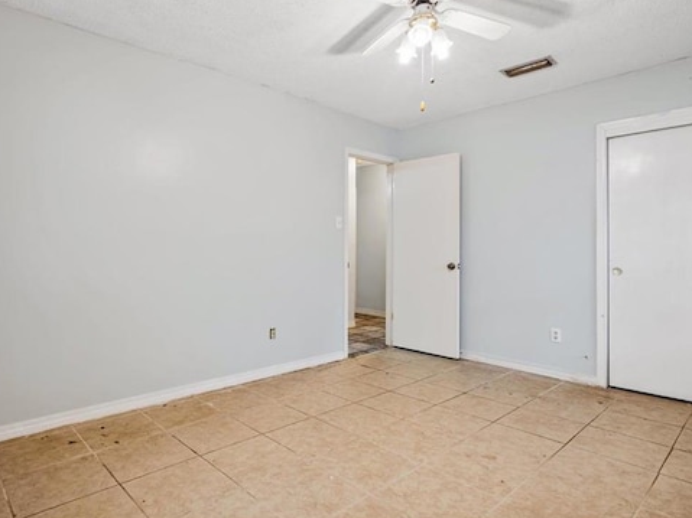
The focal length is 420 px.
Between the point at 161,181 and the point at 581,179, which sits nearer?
the point at 161,181

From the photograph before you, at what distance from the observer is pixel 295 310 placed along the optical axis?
3922mm

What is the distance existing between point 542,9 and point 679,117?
1586mm

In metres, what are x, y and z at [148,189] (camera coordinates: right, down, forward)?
(-1.41, -0.49, 2.88)

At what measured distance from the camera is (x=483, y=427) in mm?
2822

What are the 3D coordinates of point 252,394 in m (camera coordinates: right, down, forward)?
(-0.73, 1.04, 3.25)

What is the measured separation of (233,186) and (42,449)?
2144 millimetres

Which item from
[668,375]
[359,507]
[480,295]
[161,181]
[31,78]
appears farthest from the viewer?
[480,295]

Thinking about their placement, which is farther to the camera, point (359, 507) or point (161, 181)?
point (161, 181)

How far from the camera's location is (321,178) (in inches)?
163

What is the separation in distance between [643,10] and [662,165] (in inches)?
51.8

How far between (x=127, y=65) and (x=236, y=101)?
2.89ft

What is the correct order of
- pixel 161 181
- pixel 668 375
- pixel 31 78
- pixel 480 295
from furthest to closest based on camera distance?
pixel 480 295
pixel 668 375
pixel 161 181
pixel 31 78

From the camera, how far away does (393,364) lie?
4.26 meters

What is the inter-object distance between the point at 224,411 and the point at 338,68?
2700 millimetres

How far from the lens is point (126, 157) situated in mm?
2760

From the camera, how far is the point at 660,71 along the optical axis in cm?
343

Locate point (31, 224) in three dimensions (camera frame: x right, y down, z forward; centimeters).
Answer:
(-189, -21, 237)

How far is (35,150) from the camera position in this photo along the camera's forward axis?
2368 millimetres

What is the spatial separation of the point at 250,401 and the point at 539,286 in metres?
2.75

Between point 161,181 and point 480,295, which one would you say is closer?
point 161,181

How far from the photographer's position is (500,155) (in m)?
4.27

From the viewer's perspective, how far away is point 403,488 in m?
2.08
